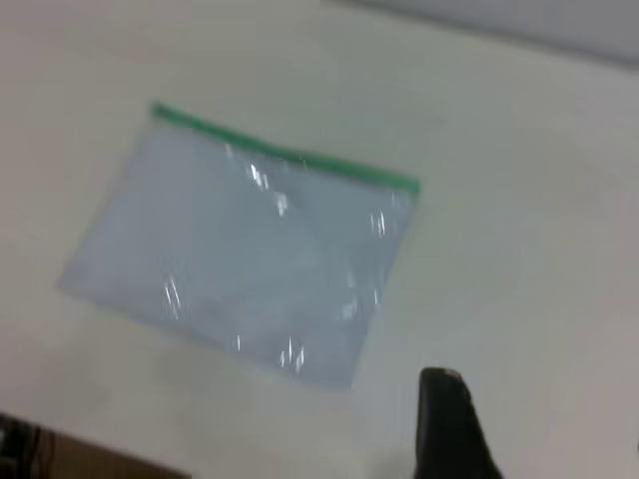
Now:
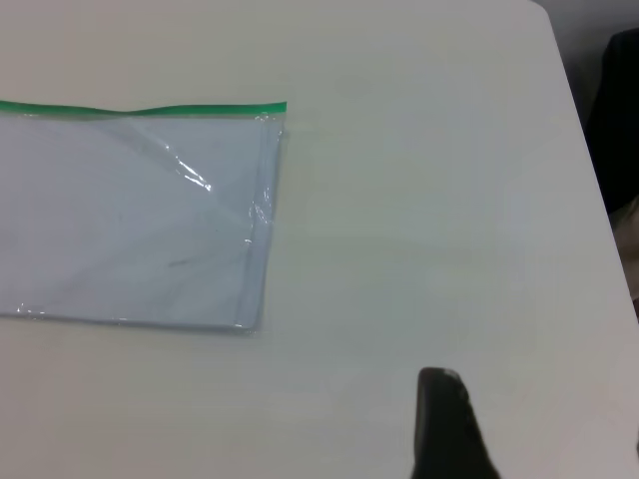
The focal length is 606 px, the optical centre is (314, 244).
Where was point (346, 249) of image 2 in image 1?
[437, 347]
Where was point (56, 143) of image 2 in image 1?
[215, 172]
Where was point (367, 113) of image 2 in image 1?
[498, 208]
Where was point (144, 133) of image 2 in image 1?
[289, 180]
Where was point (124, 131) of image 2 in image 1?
[273, 173]
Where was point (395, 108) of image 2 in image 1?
[527, 209]
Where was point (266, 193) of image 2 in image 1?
[380, 270]
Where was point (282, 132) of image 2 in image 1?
[411, 208]
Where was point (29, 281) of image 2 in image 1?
[173, 303]
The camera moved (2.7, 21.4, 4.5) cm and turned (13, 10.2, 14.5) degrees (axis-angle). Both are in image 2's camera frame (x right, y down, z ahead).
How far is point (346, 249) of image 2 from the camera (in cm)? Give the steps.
Same point in image 1: (437, 347)
Lens distortion: small
Corrected for the turn = (437, 347) rotated by (-13, -10.2, -14.5) degrees = (373, 468)
Shift in y = 468 − 249 = 219 px
Pixels from centre = 468 − 244 = 224 px
Depth = (focal length × move down − pixels from centre × move ahead) / shift = (606 × 21.4 − 224 × 4.5) / 219 = (12968.4 − 1008) / 219 = 11960.4 / 219 = 54.6 cm
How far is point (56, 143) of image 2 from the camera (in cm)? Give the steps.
Same point in image 1: (215, 172)
Lens distortion: small
Corrected for the turn = (215, 172) rotated by (-13, -10.2, -14.5) degrees = (102, 352)
Shift in y = 352 − 143 = 209 px
Pixels from centre = 352 − 244 = 108 px
Depth = (focal length × move down − pixels from centre × move ahead) / shift = (606 × 21.4 − 108 × 4.5) / 209 = (12968.4 − 486) / 209 = 12482.4 / 209 = 59.7 cm
